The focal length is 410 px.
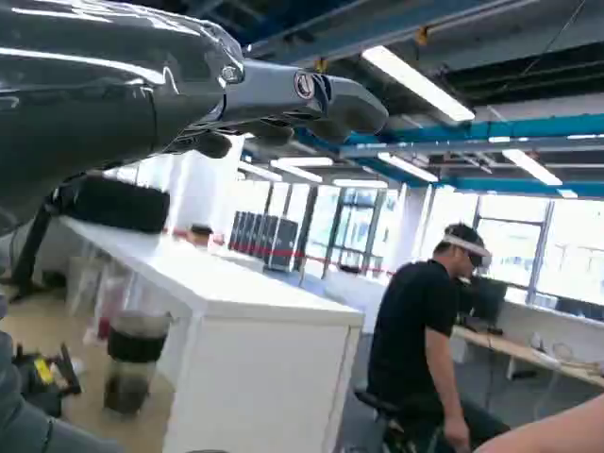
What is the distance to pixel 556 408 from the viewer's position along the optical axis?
205.1 cm

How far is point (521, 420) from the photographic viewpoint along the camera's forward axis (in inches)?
84.16

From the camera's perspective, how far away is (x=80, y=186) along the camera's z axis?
0.821 m

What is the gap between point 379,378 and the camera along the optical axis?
5.867ft
